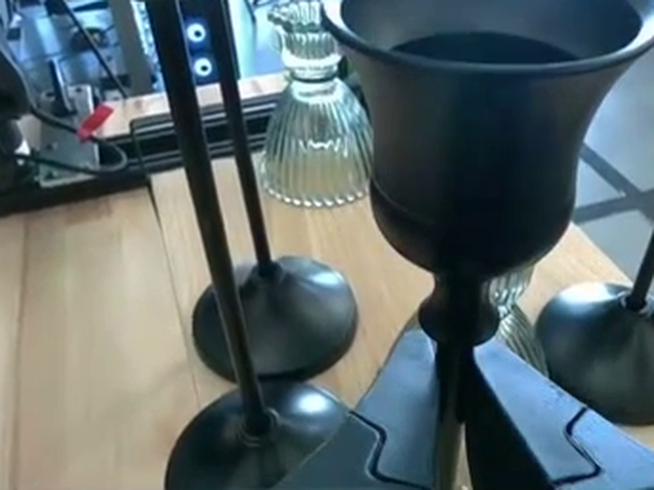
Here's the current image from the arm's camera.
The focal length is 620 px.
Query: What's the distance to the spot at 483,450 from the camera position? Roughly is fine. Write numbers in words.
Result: eight centimetres
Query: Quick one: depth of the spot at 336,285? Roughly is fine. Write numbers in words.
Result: twenty-six centimetres
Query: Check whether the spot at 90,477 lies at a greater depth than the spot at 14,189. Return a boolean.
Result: false
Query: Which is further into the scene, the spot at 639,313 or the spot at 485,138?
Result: the spot at 639,313
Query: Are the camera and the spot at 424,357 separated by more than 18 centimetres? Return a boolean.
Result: false
